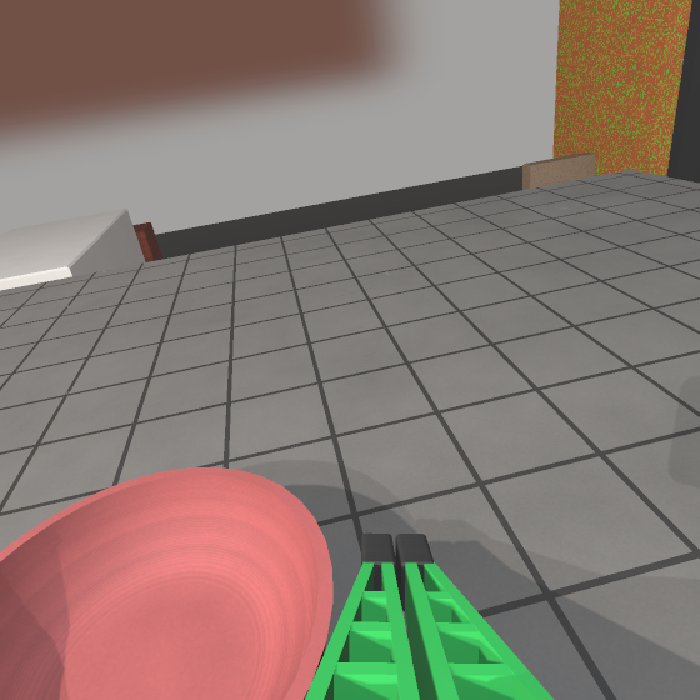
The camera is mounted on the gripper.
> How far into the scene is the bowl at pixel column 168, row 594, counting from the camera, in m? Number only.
0.129
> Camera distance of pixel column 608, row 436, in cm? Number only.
16.2
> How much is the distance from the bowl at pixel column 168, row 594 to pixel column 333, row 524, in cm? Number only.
4.6
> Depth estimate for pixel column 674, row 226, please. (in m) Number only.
0.319
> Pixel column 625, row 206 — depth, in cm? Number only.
37.0
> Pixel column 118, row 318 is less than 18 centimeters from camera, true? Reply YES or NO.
NO.
